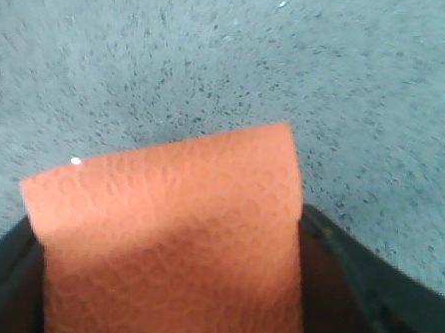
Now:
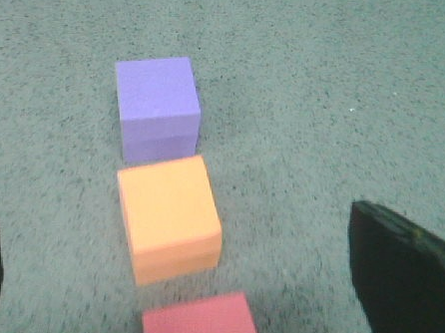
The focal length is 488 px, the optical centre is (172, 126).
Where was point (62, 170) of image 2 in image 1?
out of view
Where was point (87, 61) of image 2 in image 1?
out of view
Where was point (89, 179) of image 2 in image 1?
out of view
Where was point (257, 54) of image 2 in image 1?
out of view
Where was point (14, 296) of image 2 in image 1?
out of view
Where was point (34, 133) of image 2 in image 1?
out of view
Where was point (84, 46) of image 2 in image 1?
out of view
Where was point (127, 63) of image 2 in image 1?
out of view
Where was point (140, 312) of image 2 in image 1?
out of view
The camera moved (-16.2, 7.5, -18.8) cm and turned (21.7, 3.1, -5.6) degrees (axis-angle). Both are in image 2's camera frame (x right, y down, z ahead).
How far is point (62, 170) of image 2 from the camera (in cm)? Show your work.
Match in image 1: out of view, so can't triangulate
Depth ≈ 39.9 cm
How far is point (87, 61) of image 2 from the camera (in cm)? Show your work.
Match in image 1: out of view, so can't triangulate
Depth ≈ 47.4 cm
